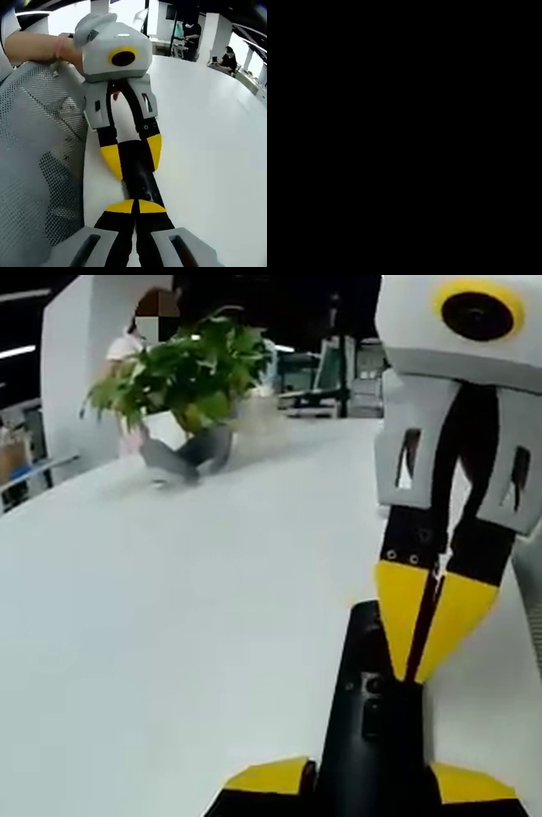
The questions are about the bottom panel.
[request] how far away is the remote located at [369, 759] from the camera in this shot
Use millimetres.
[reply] 95 millimetres
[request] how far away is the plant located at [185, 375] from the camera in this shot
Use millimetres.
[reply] 572 millimetres
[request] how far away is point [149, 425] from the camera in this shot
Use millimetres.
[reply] 674 millimetres
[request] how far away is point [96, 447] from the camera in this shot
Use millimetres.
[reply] 2551 millimetres
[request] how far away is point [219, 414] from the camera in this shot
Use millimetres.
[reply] 613 millimetres
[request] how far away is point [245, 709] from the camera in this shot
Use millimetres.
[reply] 152 millimetres
